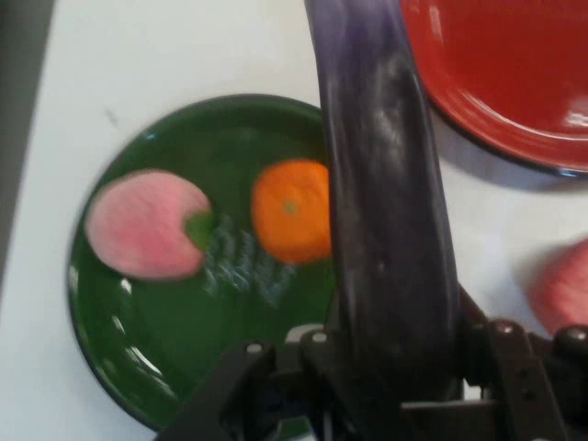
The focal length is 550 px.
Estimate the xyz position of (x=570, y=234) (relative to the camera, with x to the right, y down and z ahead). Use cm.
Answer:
(17.0, 0.9, 34.7)

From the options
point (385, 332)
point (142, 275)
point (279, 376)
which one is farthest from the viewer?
point (142, 275)

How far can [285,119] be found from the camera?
14.33 inches

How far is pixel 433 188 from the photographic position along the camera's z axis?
0.524 feet

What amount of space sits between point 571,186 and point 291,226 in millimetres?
178

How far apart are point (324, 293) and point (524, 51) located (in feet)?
0.657

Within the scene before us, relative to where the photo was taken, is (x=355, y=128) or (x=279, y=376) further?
(x=355, y=128)

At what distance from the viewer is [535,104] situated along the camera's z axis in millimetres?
351

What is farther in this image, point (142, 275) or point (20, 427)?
point (20, 427)

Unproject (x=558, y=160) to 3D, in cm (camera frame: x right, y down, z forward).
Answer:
(15.7, -3.6, 33.4)

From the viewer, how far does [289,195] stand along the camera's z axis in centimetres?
32.8

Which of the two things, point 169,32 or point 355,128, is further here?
point 169,32

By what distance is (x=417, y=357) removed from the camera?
15.2 centimetres

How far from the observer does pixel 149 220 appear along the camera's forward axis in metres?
0.328

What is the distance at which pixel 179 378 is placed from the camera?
368 mm

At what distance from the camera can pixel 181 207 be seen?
0.334 metres

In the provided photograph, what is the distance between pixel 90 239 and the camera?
0.344m

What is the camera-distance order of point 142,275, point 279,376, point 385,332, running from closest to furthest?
point 279,376 < point 385,332 < point 142,275

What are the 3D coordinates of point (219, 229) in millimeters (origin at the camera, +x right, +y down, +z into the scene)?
(-52, 6, 379)

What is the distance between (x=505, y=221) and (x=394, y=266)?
8.83 inches

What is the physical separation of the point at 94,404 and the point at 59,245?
0.371 ft

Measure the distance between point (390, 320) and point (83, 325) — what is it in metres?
0.261

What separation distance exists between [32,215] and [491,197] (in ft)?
1.044
